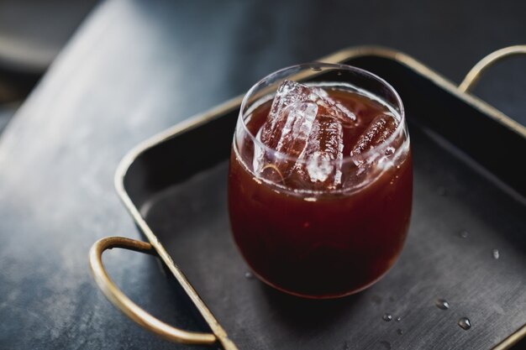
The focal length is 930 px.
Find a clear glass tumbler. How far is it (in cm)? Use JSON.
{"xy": [321, 180], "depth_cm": 43.2}
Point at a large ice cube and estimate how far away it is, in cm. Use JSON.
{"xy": [302, 136], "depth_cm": 45.2}
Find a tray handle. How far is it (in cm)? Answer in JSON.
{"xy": [128, 302], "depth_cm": 42.0}
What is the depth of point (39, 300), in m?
0.516
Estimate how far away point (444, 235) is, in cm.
52.2
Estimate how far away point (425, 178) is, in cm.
56.0
